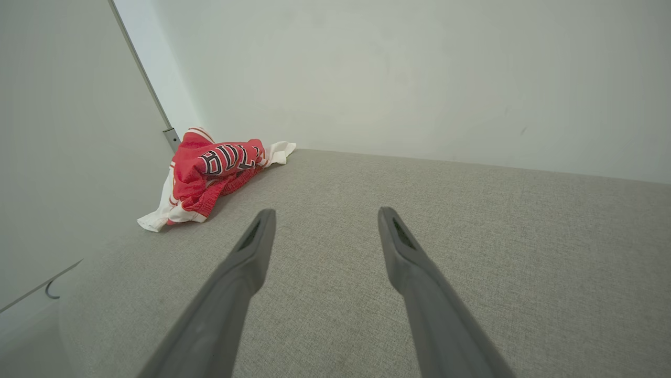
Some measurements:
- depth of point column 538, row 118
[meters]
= 0.452
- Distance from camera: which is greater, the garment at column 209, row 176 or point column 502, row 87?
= point column 502, row 87
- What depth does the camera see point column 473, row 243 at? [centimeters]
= 23.5
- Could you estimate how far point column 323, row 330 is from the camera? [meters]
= 0.200
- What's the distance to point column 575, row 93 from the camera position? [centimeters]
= 40.5
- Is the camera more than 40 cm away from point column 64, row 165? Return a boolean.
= true
